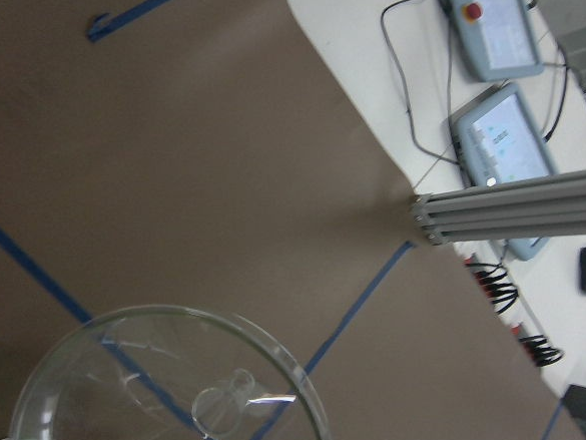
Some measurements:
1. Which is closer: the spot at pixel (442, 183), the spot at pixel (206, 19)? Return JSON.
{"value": "spot at pixel (206, 19)"}
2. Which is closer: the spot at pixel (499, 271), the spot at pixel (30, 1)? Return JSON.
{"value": "spot at pixel (30, 1)"}
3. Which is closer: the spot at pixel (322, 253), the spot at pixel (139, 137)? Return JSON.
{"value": "spot at pixel (139, 137)"}
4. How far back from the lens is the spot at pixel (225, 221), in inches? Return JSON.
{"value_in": 20.0}
